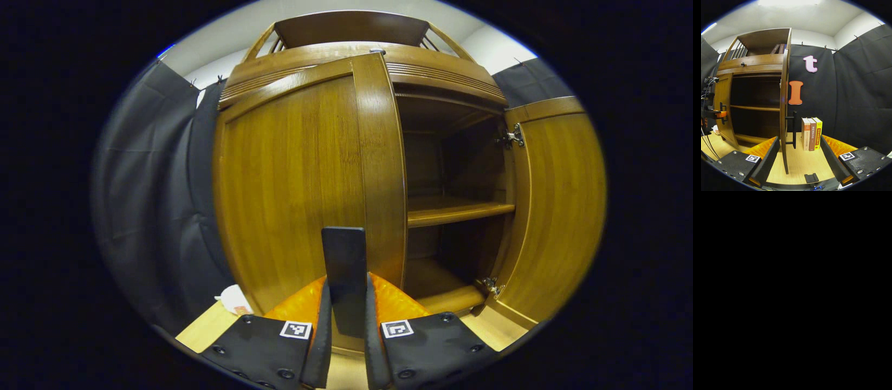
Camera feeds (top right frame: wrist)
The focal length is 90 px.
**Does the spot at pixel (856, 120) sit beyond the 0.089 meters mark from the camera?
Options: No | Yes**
Yes

